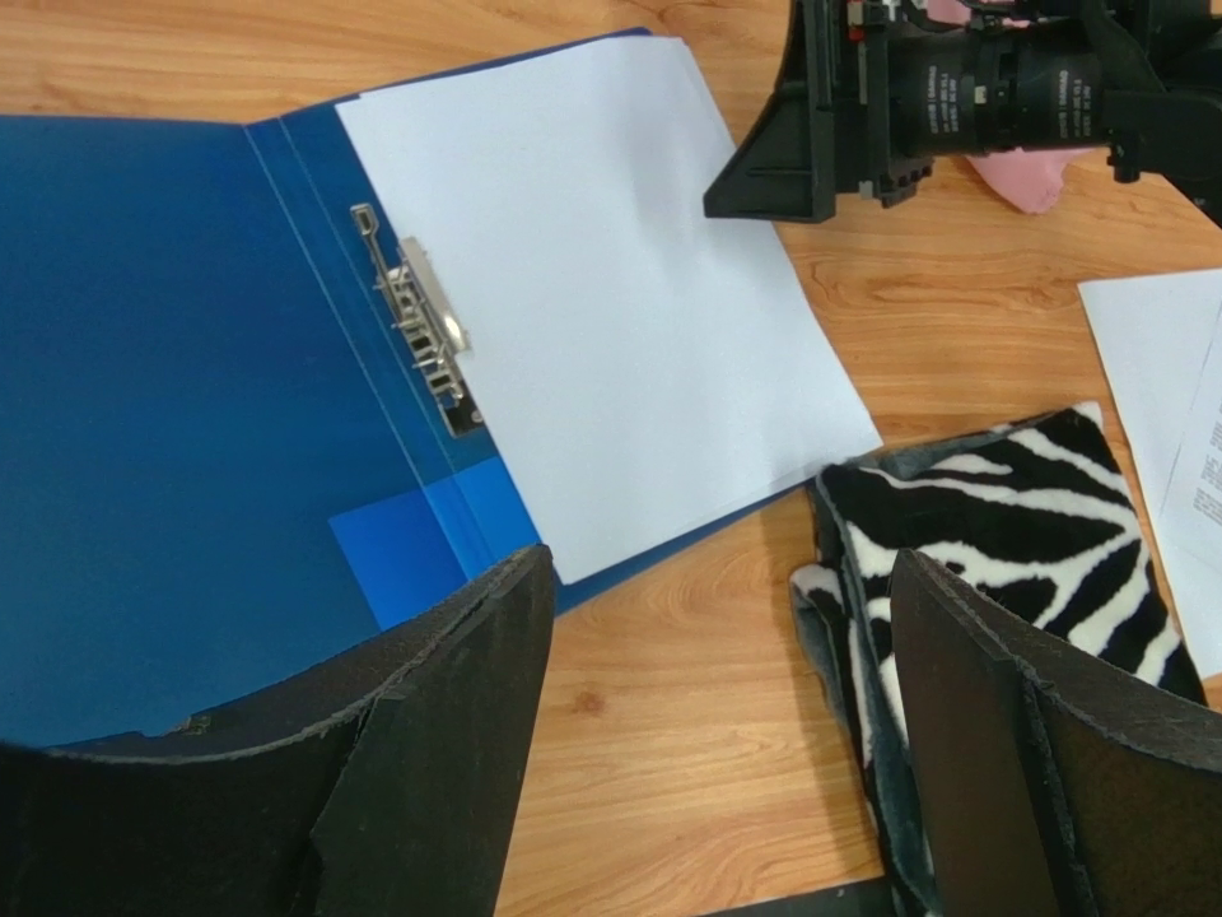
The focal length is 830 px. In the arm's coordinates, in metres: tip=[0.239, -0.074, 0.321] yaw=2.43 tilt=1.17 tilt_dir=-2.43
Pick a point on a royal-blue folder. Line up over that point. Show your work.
Royal-blue folder: at (201, 501)
Spot straight below the gripper: (540, 650)
Gap right in the picture ≈ -0.169 m
Gap up in the picture ≈ 0.067 m
Picture right, in the arm's axes = (cos(yaw), sin(yaw)) = (cos(2.43), sin(2.43)) = (-0.757, 0.653)
Picture up, in the arm's axes = (-sin(yaw), cos(yaw)) = (-0.653, -0.757)
Move = gap right × picture right + gap up × picture up = -0.169 × (-0.757, 0.653) + 0.067 × (-0.653, -0.757) = (0.084, -0.161) m
Target = tip + move = (0.239, -0.074) + (0.084, -0.161) = (0.323, -0.235) m
Distance to move = √(0.084² + (-0.161)²) = 0.182 m
Already lined up (within 0.02 m)? 0.182 ≥ 0.02, so no
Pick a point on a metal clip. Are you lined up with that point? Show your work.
Metal clip: at (423, 316)
Spot straight below the gripper: (540, 650)
Gap right in the picture ≈ -0.076 m
Gap up in the picture ≈ 0.177 m
Picture right, in the arm's axes = (cos(yaw), sin(yaw)) = (cos(2.43), sin(2.43)) = (-0.757, 0.653)
Picture up, in the arm's axes = (-sin(yaw), cos(yaw)) = (-0.653, -0.757)
Move = gap right × picture right + gap up × picture up = -0.076 × (-0.757, 0.653) + 0.177 × (-0.653, -0.757) = (-0.058, -0.184) m
Target = tip + move = (0.239, -0.074) + (-0.058, -0.184) = (0.181, -0.258) m
Distance to move = √((-0.058)² + (-0.184)²) = 0.193 m
Lined up (within 0.02 m)? 0.193 ≥ 0.02, so no
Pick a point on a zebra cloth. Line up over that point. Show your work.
Zebra cloth: at (1004, 501)
Spot straight below the gripper: (540, 650)
Gap right in the picture ≈ 0.263 m
Gap up in the picture ≈ 0.092 m
Picture right, in the arm's axes = (cos(yaw), sin(yaw)) = (cos(2.43), sin(2.43)) = (-0.757, 0.653)
Picture up, in the arm's axes = (-sin(yaw), cos(yaw)) = (-0.653, -0.757)
Move = gap right × picture right + gap up × picture up = 0.263 × (-0.757, 0.653) + 0.092 × (-0.653, -0.757) = (-0.259, 0.102) m
Target = tip + move = (0.239, -0.074) + (-0.259, 0.102) = (-0.020, 0.028) m
Distance to move = √((-0.259)² + 0.102²) = 0.278 m
Already lined up (within 0.02 m)? 0.278 ≥ 0.02, so no
